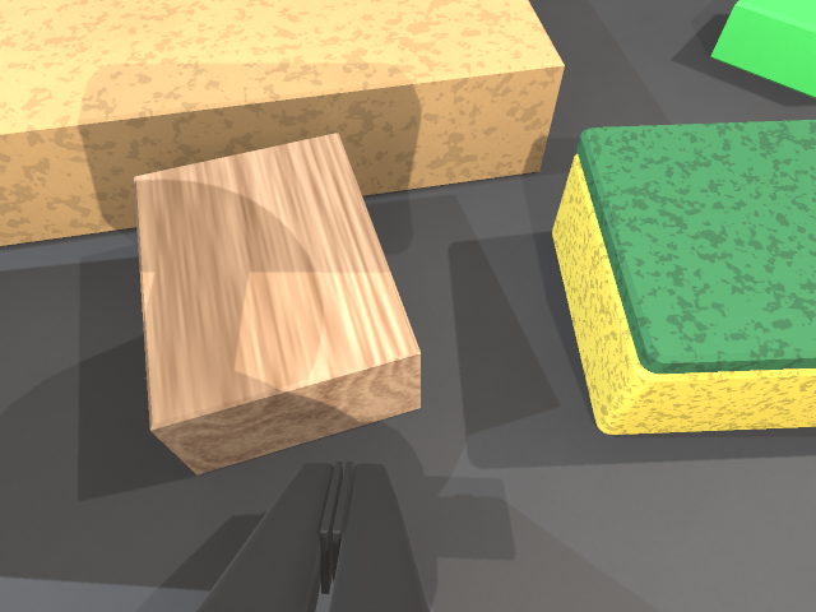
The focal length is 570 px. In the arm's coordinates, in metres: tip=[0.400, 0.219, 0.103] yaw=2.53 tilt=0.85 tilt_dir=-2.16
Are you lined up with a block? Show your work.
Block: pixel (267, 305)
Going straight down, the gripper lands at: (352, 509)
Gap right in the image: about -0.016 m
Gap up in the image: about 0.034 m
Image right, in the arm's axes = (cos(yaw), sin(yaw)) = (cos(2.53), sin(2.53)) = (-0.819, 0.574)
Image up, in the arm's axes = (-sin(yaw), cos(yaw)) = (-0.574, -0.819)
Move = gap right * image right + gap up * image up = -0.016 * (-0.819, 0.574) + 0.034 * (-0.574, -0.819) = (-0.006, -0.037) m
Goal = tip + move = (0.400, 0.219) + (-0.006, -0.037) = (0.394, 0.182) m
Length of the move = sqrt((-0.006)^2 + (-0.037)^2) = 0.037 m
Lined up (within 0.02 m)? 0.037 >= 0.02, so no
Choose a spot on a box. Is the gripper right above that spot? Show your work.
Box: pixel (260, 91)
Going straight down, the gripper lands at: (352, 509)
Gap right in the image: about -0.024 m
Gap up in the image: about 0.090 m
Image right, in the arm's axes = (cos(yaw), sin(yaw)) = (cos(2.53), sin(2.53)) = (-0.819, 0.574)
Image up, in the arm's axes = (-sin(yaw), cos(yaw)) = (-0.574, -0.819)
Move = gap right * image right + gap up * image up = -0.024 * (-0.819, 0.574) + 0.090 * (-0.574, -0.819) = (-0.032, -0.087) m
Goal = tip + move = (0.400, 0.219) + (-0.032, -0.087) = (0.368, 0.132) m
Length of the move = sqrt((-0.032)^2 + (-0.087)^2) = 0.093 m
Lined up (within 0.02 m)? 0.093 >= 0.02, so no
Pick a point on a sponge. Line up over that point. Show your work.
Sponge: pixel (694, 274)
Going straight down, the gripper lands at: (352, 509)
Gap right in the image: about 0.066 m
Gap up in the image: about 0.034 m
Image right, in the arm's axes = (cos(yaw), sin(yaw)) = (cos(2.53), sin(2.53)) = (-0.819, 0.574)
Image up, in the arm's axes = (-sin(yaw), cos(yaw)) = (-0.574, -0.819)
Move = gap right * image right + gap up * image up = 0.066 * (-0.819, 0.574) + 0.034 * (-0.574, -0.819) = (-0.074, 0.010) m
Goal = tip + move = (0.400, 0.219) + (-0.074, 0.010) = (0.326, 0.229) m
Length of the move = sqrt((-0.074)^2 + 0.010^2) = 0.075 m
Lined up before the move (within 0.02 m)? 0.075 >= 0.02, so no
